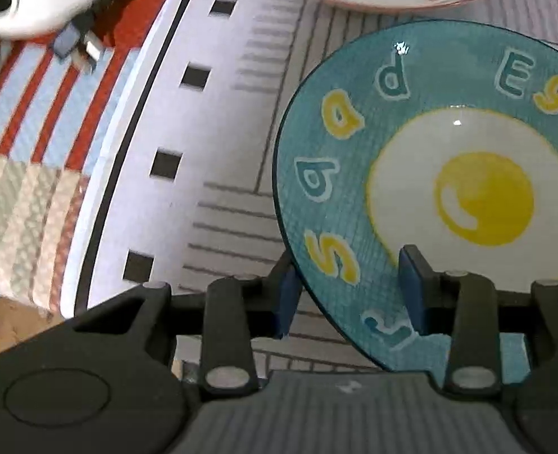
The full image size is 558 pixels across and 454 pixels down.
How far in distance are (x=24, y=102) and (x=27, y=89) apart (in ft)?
0.034

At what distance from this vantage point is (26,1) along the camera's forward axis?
205 millimetres

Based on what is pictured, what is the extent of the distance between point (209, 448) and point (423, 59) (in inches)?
7.59

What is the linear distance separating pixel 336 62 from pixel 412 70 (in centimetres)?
4.0

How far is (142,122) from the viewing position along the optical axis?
0.754ft

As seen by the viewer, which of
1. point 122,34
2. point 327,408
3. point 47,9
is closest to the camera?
point 327,408

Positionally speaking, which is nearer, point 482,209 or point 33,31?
point 482,209

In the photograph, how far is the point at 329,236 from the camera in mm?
161

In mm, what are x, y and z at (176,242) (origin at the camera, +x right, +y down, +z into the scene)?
(-52, 9, 209)

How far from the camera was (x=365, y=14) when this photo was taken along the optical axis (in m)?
0.238

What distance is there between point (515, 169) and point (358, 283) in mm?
98

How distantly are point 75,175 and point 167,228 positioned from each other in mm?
72

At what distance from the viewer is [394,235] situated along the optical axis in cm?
17.3

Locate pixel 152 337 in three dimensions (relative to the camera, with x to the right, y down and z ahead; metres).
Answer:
(-0.026, 0.023, 0.081)

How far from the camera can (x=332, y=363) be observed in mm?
183

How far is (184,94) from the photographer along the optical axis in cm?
23.2

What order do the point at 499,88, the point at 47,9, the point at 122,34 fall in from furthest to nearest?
the point at 122,34 > the point at 47,9 > the point at 499,88

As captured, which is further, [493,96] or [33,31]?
[33,31]

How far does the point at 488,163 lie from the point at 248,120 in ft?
0.417

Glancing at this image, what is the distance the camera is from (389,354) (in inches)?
5.50

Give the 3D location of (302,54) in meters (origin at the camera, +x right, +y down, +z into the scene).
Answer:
(0.012, -0.101, 0.233)

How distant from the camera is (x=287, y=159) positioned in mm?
162

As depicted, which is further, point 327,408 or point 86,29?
point 86,29
